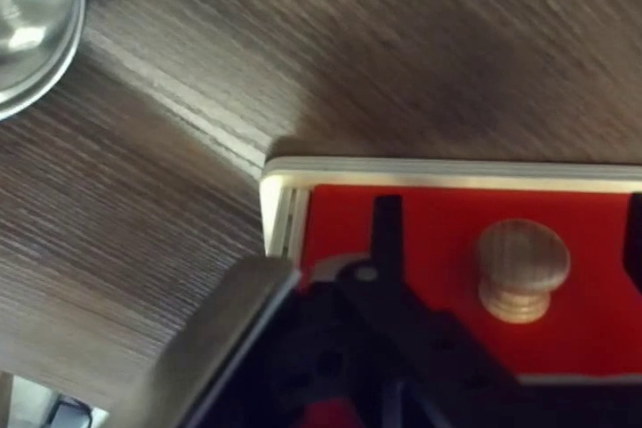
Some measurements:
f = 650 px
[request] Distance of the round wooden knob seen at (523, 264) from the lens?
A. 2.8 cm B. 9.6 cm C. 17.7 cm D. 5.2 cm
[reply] C
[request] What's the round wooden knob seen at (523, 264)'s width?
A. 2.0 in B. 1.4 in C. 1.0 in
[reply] C
